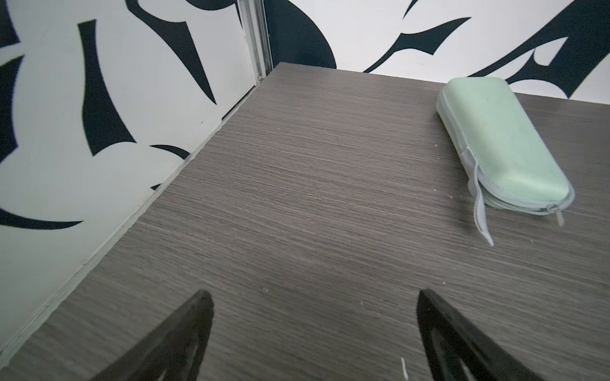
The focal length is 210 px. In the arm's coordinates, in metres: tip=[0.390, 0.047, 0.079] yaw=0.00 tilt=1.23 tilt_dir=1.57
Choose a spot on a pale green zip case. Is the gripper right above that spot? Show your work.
Pale green zip case: pixel (518, 177)
Spot straight below the gripper: (309, 339)
Error right in the picture ≈ 0.180 m
Error up in the picture ≈ 0.098 m
Picture right, in the arm's axes = (cos(yaw), sin(yaw)) = (cos(0.00), sin(0.00)) = (1.000, 0.000)
Picture up, in the arm's axes = (-sin(yaw), cos(yaw)) = (0.000, 1.000)
Move = error right × picture right + error up × picture up = 0.180 × (1.000, 0.000) + 0.098 × (0.000, 1.000) = (0.180, 0.098) m
Goal = tip + move = (0.390, 0.047) + (0.180, 0.098) = (0.570, 0.145) m
Length of the move = √(0.180² + 0.098²) = 0.205 m
Lined up (within 0.02 m)? 0.205 ≥ 0.02, so no
